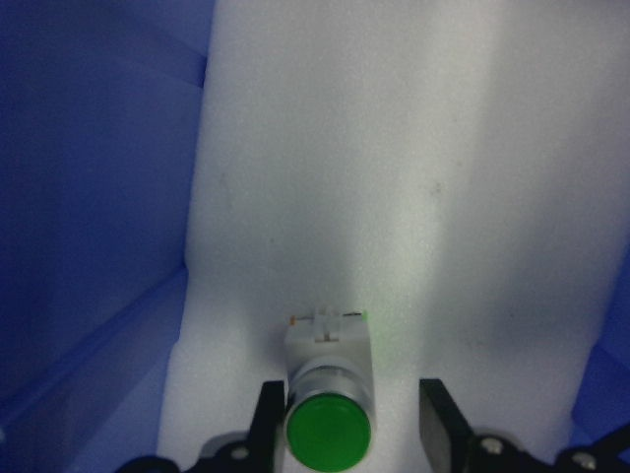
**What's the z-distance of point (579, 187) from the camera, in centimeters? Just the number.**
20.3

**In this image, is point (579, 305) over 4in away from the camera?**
yes

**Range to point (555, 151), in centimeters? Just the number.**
20.0

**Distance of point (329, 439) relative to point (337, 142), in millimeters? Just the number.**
121

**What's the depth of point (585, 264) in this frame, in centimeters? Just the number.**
21.0

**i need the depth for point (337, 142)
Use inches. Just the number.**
8.0

